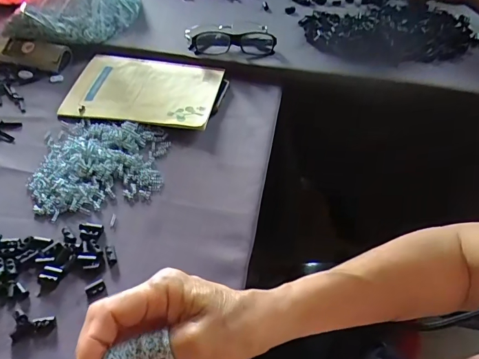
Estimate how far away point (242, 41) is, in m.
0.58
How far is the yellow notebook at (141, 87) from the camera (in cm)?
54.9
